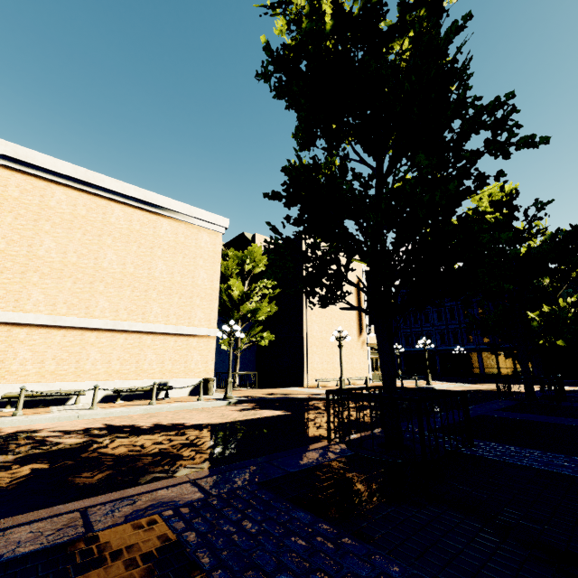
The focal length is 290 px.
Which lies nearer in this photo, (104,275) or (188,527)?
(188,527)

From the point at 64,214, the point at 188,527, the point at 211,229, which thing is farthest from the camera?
the point at 211,229

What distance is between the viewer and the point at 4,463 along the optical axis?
5.13 metres

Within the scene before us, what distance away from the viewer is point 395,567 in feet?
7.55

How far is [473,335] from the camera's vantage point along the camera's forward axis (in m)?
35.9

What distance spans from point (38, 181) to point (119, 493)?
47.3 ft

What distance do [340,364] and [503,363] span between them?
2787 centimetres

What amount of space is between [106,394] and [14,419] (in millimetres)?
4254

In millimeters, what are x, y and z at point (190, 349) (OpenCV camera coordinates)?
(-5258, 3242, 15367)

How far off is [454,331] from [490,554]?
1588 inches

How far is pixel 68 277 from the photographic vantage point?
12.6 m

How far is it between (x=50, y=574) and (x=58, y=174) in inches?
610

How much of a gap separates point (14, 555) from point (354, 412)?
31.9 ft

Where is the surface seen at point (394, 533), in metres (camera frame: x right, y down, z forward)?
(1.03, 2.39, 2.82)

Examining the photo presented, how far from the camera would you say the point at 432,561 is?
2426mm

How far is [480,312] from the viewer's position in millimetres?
35688

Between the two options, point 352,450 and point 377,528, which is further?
point 352,450

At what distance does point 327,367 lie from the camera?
21875 mm

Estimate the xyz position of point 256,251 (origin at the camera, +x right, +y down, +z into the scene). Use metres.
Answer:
(-2.42, -2.76, 21.25)

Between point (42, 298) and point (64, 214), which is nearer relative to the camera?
point (42, 298)

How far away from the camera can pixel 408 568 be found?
7.52 ft

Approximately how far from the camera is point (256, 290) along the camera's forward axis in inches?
800

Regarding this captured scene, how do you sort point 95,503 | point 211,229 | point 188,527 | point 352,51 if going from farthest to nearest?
1. point 211,229
2. point 352,51
3. point 95,503
4. point 188,527
